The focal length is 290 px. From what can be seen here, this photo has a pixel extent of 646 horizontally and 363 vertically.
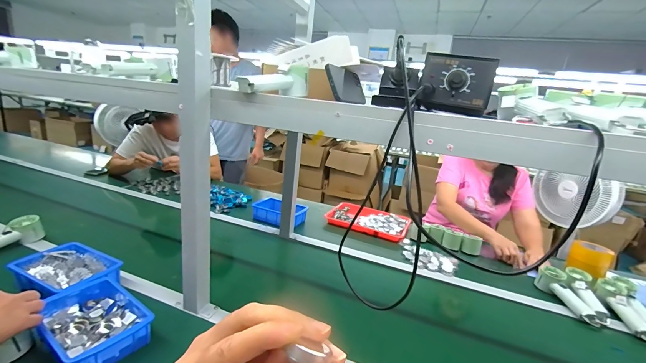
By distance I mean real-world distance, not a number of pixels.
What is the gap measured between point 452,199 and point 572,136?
0.97 metres

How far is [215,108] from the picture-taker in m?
0.57

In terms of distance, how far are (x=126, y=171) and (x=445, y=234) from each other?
1612 millimetres

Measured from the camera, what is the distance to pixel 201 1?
49.0 cm

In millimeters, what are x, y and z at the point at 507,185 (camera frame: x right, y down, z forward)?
(850, 17, 1339)

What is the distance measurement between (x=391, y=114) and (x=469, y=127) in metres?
0.12

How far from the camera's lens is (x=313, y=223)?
134.9 centimetres

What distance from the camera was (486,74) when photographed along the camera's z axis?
0.46 metres

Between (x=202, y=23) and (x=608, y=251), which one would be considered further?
(x=608, y=251)

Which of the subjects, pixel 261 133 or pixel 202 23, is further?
pixel 261 133

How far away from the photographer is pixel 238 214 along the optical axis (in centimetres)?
127.5

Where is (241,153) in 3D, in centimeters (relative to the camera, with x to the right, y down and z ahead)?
(-66.2, -22.7, 237.4)

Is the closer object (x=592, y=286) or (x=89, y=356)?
(x=89, y=356)

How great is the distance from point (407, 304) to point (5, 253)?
1425 millimetres

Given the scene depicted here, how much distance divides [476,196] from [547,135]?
1093 mm

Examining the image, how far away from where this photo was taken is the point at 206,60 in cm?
52.9

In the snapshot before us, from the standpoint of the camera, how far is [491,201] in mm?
1364

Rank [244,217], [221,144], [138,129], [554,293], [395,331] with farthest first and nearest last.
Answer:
1. [221,144]
2. [138,129]
3. [244,217]
4. [395,331]
5. [554,293]

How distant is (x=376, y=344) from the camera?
1039 millimetres

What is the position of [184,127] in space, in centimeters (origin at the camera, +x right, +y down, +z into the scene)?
(-26.1, -10.1, 54.6)

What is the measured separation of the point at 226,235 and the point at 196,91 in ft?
2.33

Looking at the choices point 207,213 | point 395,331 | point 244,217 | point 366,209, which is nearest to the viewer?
point 207,213

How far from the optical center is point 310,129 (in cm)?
50.7
